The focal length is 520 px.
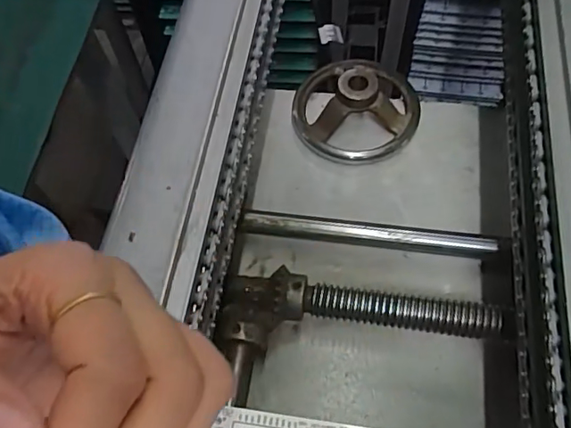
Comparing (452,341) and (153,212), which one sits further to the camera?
(452,341)

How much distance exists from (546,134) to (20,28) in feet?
1.570

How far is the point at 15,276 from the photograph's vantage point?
15.3cm

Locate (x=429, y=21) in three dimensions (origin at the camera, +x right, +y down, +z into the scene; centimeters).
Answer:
(15.2, -20.3, 55.4)

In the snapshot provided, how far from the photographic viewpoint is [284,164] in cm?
39.1

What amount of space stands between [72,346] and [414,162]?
0.295 m

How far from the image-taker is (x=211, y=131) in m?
0.271

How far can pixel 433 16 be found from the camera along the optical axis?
0.549 m

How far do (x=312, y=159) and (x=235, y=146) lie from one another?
120mm

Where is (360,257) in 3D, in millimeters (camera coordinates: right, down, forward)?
(51, 29, 353)

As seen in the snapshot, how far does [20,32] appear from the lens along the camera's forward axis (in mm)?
503

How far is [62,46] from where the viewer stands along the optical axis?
19.70 inches

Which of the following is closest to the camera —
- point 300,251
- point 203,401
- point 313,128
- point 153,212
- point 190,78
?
point 203,401

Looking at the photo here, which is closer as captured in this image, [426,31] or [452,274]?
[452,274]

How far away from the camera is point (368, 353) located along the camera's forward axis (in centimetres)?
33.0

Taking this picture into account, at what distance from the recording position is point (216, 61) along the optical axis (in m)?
0.286

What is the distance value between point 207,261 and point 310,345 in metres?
0.115

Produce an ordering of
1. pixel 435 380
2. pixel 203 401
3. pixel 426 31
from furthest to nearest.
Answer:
pixel 426 31, pixel 435 380, pixel 203 401

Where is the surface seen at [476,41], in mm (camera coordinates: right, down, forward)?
(205, -185, 562)

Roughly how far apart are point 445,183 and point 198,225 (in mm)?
201

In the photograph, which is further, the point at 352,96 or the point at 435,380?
the point at 352,96

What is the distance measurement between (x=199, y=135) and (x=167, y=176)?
2.7cm

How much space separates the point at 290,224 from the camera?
0.330 metres
